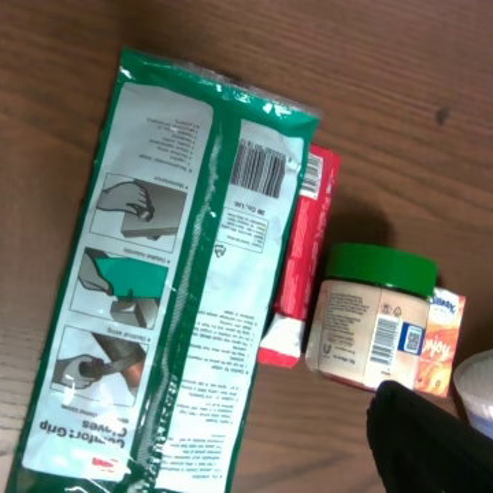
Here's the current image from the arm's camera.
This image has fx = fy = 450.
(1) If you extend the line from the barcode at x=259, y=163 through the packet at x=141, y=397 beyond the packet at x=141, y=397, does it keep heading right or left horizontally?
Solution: left
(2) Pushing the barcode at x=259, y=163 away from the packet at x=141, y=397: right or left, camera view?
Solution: right
